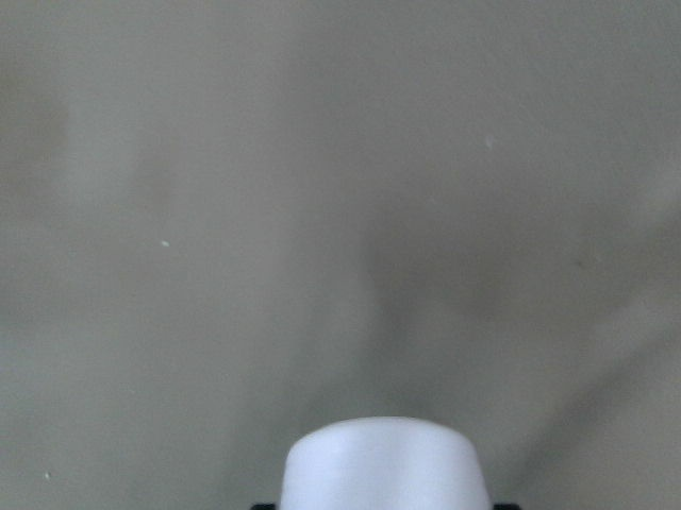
Can you tell how far the surface at column 236, row 441 is from the camera (cm)? Tell me briefly.
Somewhere near 27.4 centimeters.
Using depth, how far is the surface at column 236, row 441 from the surface at column 410, row 235 (cm)? Answer in a sentence.
That's roughly 16.1 centimeters.
Give me the depth of the surface at column 410, row 235. Answer in cm. Answer in a sentence.
The surface at column 410, row 235 sits about 19.8 centimeters away.
How far is the surface at column 496, row 405 away from the surface at column 574, row 489 (cm)? Answer in a sentence.
It's about 4.6 centimeters.
